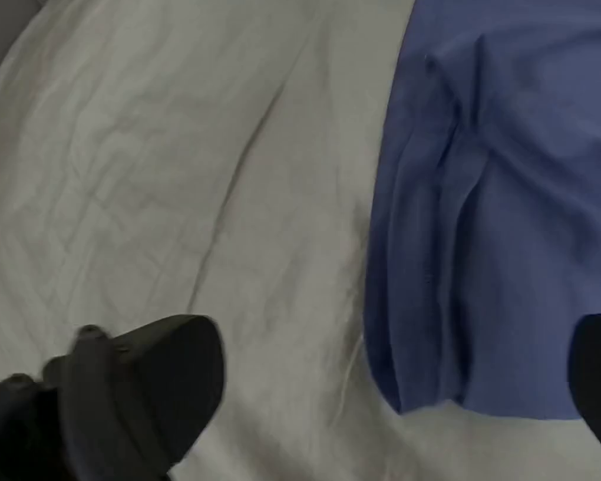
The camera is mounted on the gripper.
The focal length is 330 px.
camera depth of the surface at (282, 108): 189 millimeters
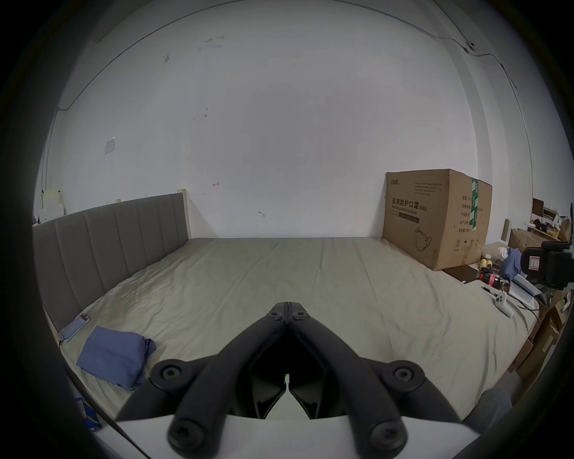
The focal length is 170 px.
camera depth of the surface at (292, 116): 989 millimeters
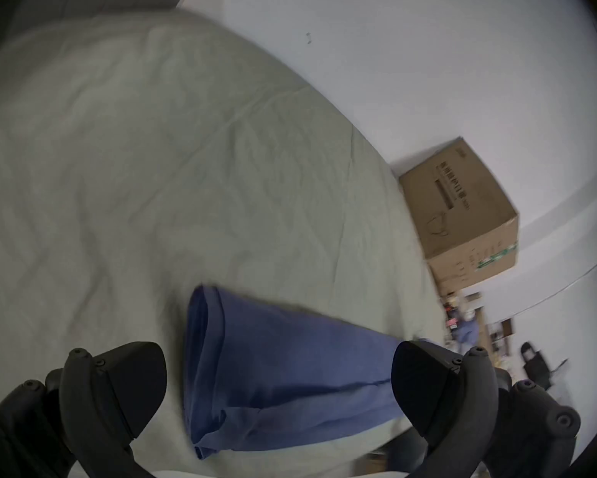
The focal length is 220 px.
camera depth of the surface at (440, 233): 876 millimeters
